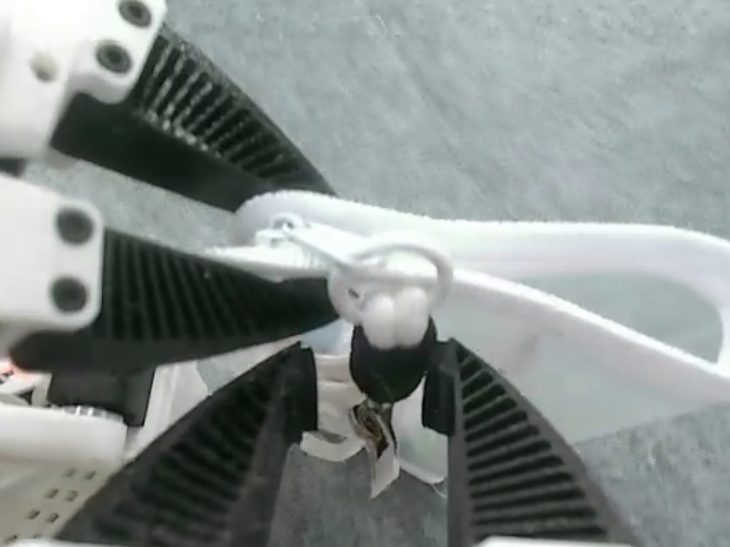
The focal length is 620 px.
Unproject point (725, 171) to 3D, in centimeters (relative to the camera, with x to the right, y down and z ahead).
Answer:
(22.7, -6.4, 39.9)

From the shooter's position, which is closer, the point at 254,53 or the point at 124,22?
the point at 124,22

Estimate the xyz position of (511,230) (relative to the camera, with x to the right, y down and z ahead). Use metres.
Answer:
(0.030, -0.009, 0.127)

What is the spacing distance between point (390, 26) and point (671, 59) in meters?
0.195

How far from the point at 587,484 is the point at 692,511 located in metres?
0.267

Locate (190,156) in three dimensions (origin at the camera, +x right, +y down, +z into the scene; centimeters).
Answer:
(-3.5, -2.3, 12.4)

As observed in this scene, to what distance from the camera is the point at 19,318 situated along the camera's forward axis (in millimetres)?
88

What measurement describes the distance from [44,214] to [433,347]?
74 mm

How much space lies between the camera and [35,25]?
0.096 m

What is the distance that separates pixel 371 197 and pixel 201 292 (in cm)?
26.8

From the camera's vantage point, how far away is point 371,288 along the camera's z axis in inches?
4.84

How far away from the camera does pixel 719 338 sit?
5.34 inches

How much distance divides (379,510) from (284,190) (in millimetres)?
211

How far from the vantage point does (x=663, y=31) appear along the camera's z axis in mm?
450

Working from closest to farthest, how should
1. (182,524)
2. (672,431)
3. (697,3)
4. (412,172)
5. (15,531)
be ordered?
(182,524) → (15,531) → (672,431) → (412,172) → (697,3)

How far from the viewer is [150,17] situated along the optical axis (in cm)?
11.3

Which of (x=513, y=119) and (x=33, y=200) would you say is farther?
(x=513, y=119)

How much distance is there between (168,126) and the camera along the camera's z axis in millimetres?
118

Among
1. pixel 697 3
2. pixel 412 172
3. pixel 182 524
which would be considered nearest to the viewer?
pixel 182 524

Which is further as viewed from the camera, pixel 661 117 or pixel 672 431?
pixel 661 117

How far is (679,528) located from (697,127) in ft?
0.827

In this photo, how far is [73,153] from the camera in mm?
121

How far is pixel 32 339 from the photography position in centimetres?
9.5
